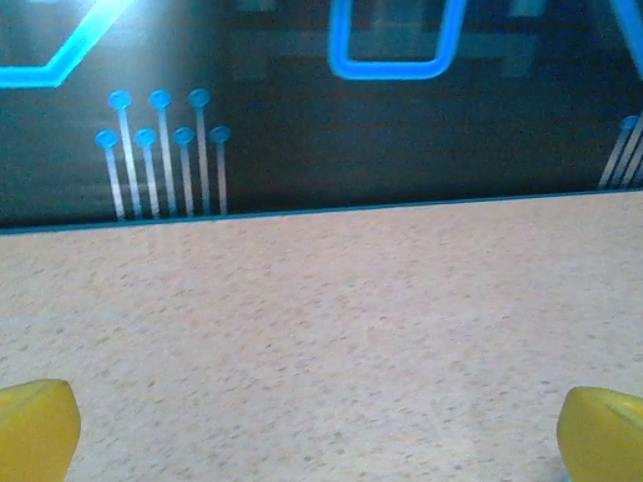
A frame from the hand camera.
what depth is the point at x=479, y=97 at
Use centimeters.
54.0 centimeters.
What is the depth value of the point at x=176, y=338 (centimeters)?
38.6 centimeters.
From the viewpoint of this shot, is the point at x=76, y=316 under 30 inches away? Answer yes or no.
Yes.
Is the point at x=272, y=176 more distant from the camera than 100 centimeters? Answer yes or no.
No.
